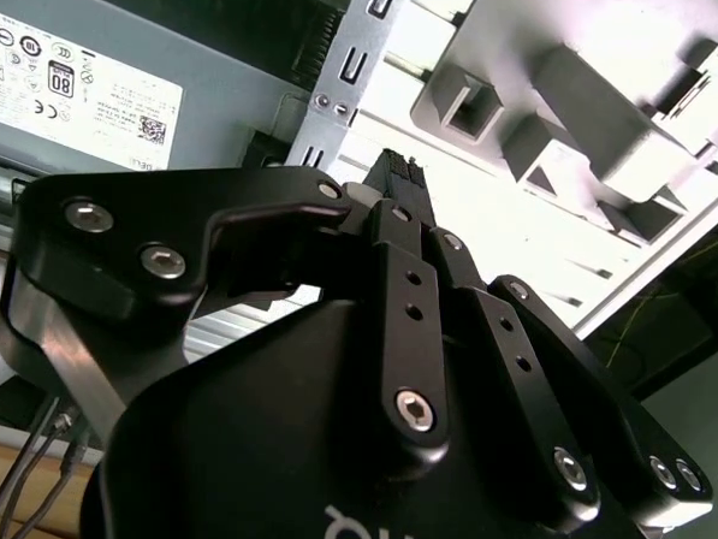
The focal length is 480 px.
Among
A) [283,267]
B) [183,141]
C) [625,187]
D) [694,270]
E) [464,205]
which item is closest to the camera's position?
[283,267]

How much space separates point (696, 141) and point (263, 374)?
0.379 meters

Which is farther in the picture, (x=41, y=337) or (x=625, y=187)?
(x=625, y=187)

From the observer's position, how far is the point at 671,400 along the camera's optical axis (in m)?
1.747

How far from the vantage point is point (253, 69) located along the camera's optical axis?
0.171 m

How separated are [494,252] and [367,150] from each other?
0.149 metres

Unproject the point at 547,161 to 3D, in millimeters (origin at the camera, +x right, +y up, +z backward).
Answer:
(143, 81, -358)

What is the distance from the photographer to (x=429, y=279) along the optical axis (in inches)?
4.12

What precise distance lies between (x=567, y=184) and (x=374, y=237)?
0.307 meters

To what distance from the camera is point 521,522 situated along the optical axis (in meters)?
0.071

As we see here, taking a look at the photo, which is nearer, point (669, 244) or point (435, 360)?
point (435, 360)

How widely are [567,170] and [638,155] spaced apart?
0.167m

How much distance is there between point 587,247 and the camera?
41.6cm

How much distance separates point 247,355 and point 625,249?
427 mm

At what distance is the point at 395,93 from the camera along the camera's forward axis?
332 mm

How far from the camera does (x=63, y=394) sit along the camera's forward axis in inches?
3.31

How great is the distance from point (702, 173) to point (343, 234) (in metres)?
0.376

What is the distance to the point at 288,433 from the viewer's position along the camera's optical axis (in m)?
0.066

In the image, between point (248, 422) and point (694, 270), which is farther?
point (694, 270)

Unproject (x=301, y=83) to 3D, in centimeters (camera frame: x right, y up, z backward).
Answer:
(-2.2, 7.0, -17.8)

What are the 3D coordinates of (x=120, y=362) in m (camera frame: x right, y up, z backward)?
(-0.036, -0.014, -0.072)

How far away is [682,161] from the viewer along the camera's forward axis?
20.4 cm

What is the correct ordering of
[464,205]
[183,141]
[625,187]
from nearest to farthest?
[183,141] → [625,187] → [464,205]
